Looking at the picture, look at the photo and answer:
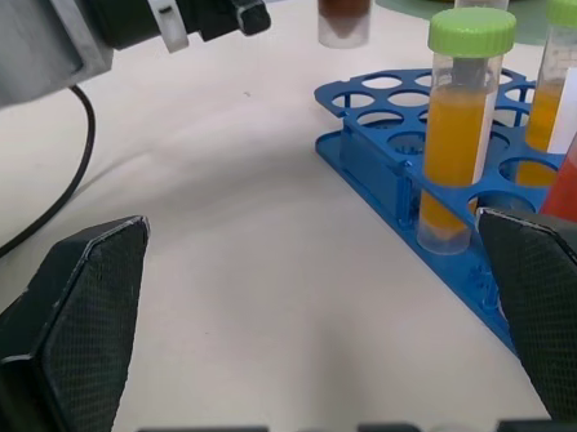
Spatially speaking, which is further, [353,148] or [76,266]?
[353,148]

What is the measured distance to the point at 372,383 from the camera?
0.666ft

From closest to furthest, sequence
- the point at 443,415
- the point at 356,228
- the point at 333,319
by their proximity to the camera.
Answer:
1. the point at 443,415
2. the point at 333,319
3. the point at 356,228

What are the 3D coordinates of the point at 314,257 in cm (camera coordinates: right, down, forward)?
(1.4, 2.2, 26.8)

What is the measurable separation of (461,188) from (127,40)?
0.534 feet

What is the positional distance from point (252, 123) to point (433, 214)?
0.631 ft

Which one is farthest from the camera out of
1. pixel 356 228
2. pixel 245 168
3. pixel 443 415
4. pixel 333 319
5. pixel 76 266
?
pixel 245 168

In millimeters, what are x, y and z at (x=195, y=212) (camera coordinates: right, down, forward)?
(-56, -2, 309)

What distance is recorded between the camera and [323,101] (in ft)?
1.077

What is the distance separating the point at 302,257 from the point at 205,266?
0.051 metres

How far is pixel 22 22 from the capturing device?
0.600 ft

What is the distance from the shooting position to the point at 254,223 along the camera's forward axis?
11.63 inches

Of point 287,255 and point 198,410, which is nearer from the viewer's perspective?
point 198,410

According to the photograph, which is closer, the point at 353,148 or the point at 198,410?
the point at 198,410

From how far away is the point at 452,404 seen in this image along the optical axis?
19.4 centimetres

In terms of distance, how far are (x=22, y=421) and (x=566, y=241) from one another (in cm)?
7.8

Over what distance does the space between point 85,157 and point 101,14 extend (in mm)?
181

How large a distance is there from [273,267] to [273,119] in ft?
0.573

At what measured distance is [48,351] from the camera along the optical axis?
6.0cm

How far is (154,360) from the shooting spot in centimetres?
21.9

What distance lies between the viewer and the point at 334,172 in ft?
1.112

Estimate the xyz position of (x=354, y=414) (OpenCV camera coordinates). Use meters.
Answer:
(0.025, 0.075, 0.192)

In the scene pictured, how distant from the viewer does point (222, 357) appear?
21.8 cm
